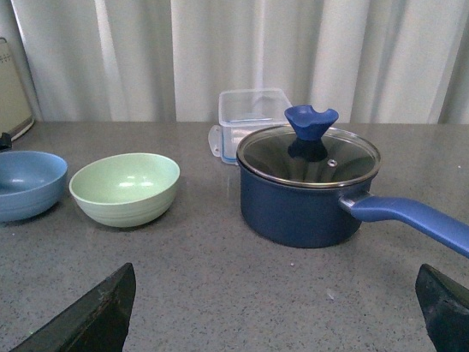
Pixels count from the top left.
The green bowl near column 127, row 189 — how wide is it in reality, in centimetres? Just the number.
12.5
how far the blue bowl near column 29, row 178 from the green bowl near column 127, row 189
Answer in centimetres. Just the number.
15.3
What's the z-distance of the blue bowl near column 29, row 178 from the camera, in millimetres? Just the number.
501
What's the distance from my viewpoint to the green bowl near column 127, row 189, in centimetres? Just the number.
48.8
